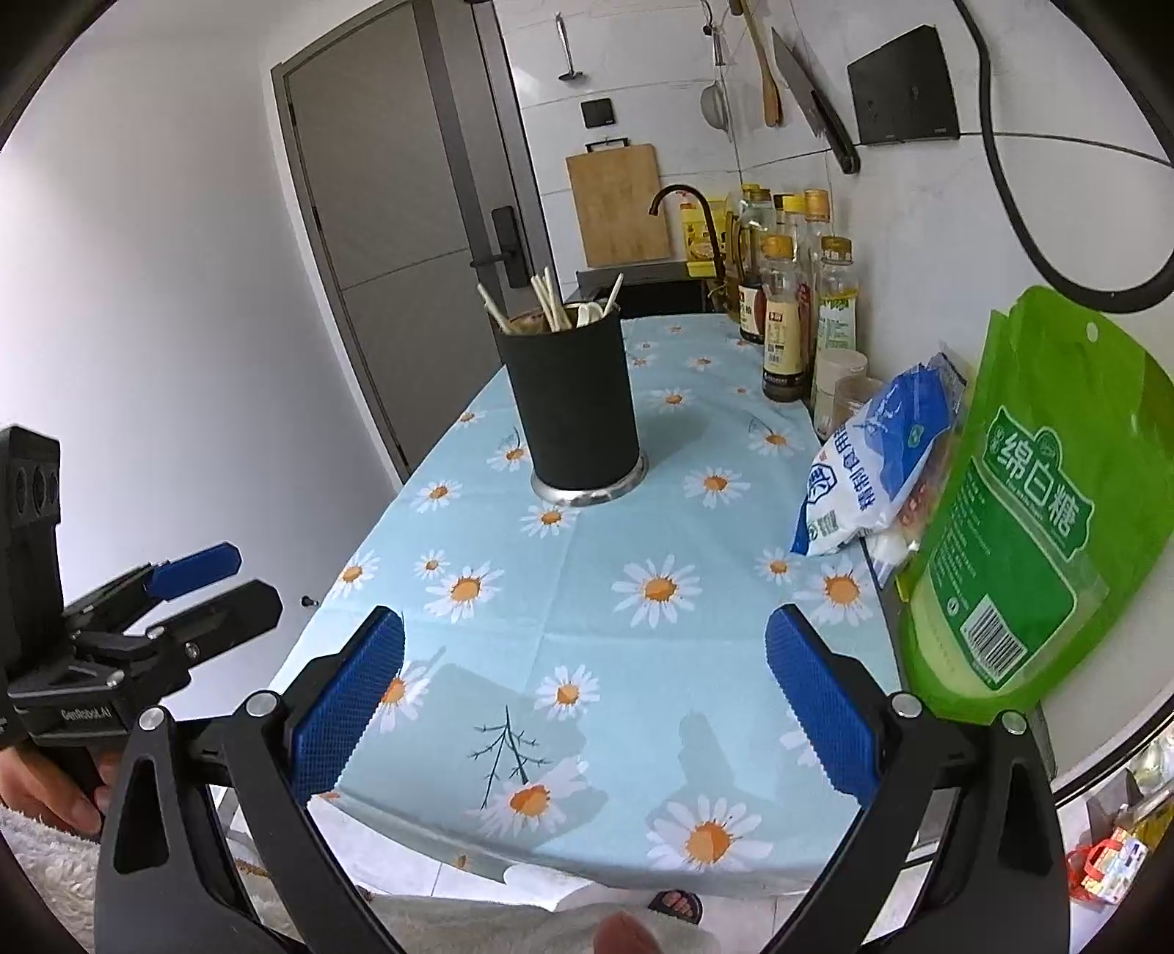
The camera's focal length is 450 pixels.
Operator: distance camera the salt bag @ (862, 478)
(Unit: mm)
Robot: The salt bag @ (862, 478) sits about 301 mm away.
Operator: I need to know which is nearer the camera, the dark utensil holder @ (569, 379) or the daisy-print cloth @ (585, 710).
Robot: It looks like the daisy-print cloth is nearer.
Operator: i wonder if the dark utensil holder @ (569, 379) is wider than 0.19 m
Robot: no
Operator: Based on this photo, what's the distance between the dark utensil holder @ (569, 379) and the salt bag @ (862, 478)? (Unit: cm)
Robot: My estimate is 24.8 cm.
